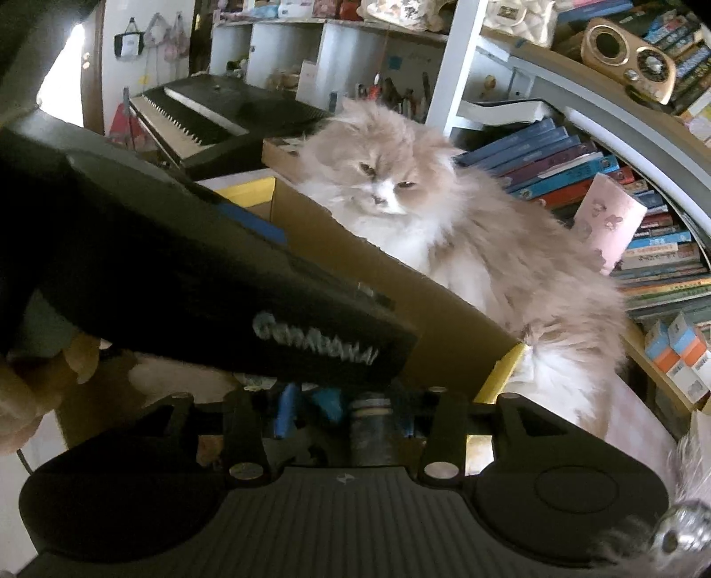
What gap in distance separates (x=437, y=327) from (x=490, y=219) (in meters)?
0.155

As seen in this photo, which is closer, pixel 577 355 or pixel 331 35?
pixel 577 355

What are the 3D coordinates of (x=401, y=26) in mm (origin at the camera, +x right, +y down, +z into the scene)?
(104, -470, 433)

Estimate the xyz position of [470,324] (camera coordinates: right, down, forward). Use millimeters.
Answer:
(80, 18, 196)

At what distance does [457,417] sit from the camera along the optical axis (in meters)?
0.075

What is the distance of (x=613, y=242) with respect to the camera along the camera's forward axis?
1.065 feet

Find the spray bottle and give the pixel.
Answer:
(371, 429)

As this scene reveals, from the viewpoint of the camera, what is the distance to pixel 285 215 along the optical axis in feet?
0.930

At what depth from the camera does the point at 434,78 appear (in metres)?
0.672

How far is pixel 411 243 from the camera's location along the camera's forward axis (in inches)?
12.16

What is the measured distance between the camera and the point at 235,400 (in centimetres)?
8.5

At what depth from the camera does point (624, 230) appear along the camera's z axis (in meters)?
0.309

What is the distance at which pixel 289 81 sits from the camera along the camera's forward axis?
91.1 centimetres

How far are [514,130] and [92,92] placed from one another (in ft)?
8.889

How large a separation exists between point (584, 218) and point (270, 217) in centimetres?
39.8

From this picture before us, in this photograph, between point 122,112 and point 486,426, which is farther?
point 122,112

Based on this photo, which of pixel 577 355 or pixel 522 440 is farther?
pixel 577 355

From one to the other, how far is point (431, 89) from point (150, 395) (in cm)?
82.2
